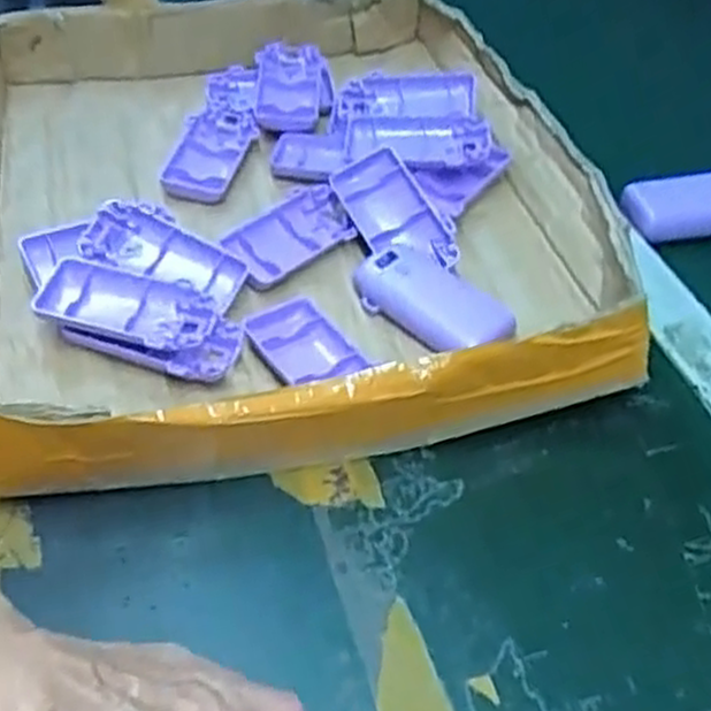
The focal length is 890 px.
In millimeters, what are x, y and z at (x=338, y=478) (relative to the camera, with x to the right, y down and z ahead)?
(-10, 61, 448)

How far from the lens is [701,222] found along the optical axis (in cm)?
61.2

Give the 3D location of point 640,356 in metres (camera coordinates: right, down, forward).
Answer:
(0.139, 0.000, 0.457)

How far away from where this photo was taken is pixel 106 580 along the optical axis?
395 millimetres

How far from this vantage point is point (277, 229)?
56.2 cm

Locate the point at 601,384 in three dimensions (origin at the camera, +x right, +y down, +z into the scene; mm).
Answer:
(122, 15, 464)

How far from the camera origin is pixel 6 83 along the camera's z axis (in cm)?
67.1

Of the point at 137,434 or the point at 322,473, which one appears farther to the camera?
the point at 322,473

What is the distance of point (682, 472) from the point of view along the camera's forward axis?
472 millimetres

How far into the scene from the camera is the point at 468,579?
41.6 cm

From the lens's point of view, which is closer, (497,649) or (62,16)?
(497,649)

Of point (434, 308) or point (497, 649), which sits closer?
point (497, 649)

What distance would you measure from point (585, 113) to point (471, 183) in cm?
94.1

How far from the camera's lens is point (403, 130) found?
0.626 meters

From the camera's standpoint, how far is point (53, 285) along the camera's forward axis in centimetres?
48.3

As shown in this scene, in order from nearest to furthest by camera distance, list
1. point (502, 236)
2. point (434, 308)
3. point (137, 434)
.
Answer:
point (137, 434)
point (434, 308)
point (502, 236)

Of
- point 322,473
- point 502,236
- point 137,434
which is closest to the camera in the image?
point 137,434

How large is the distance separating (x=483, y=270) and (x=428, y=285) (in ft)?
0.137

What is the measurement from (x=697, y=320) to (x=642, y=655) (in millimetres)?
229

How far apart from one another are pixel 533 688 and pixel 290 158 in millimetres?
386

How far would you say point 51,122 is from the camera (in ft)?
2.116

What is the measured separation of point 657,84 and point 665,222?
2.759 ft

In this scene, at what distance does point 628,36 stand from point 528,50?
0.477ft
